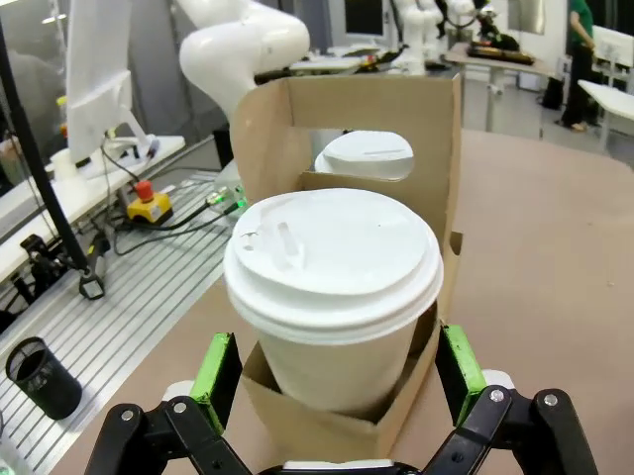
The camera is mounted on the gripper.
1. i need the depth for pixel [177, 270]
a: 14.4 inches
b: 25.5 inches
b
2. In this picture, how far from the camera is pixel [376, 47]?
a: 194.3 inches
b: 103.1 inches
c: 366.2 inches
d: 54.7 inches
b
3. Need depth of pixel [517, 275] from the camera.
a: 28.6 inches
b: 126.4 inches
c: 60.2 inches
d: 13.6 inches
d
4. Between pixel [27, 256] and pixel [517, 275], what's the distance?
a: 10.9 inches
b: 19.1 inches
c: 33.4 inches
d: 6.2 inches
c
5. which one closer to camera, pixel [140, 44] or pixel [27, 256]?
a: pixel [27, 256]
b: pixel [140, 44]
a
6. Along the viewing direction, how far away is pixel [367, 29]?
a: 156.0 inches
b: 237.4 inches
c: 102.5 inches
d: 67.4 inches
c
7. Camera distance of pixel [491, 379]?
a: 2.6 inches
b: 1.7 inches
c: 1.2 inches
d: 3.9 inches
d
